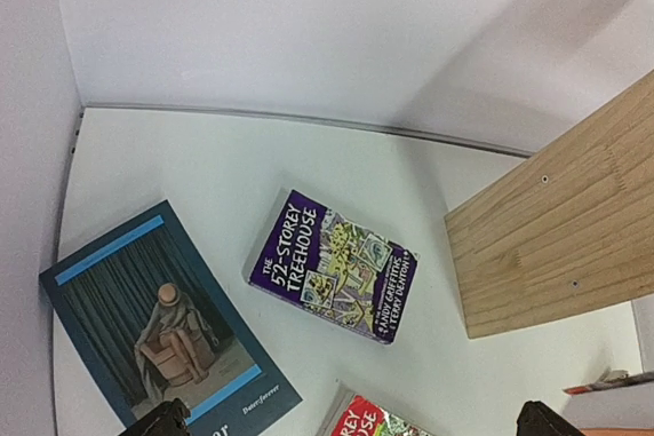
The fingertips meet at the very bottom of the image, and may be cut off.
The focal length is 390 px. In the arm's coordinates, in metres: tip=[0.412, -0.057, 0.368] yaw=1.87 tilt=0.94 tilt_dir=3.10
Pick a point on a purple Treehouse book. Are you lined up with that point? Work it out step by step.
Purple Treehouse book: at (321, 261)
Going straight down, the gripper lands at: (226, 396)
Error right in the picture ≈ 0.106 m
Error up in the picture ≈ 0.169 m
Picture right, in the arm's axes = (cos(yaw), sin(yaw)) = (cos(1.87), sin(1.87)) = (-0.295, 0.956)
Picture up, in the arm's axes = (-sin(yaw), cos(yaw)) = (-0.956, -0.295)
Move = error right × picture right + error up × picture up = 0.106 × (-0.295, 0.956) + 0.169 × (-0.956, -0.295) = (-0.193, 0.051) m
Goal = tip + move = (0.412, -0.057) + (-0.193, 0.051) = (0.219, -0.006) m
Length of the move = √((-0.193)² + 0.051²) = 0.200 m
Lined up (within 0.02 m)? 0.200 ≥ 0.02, so no
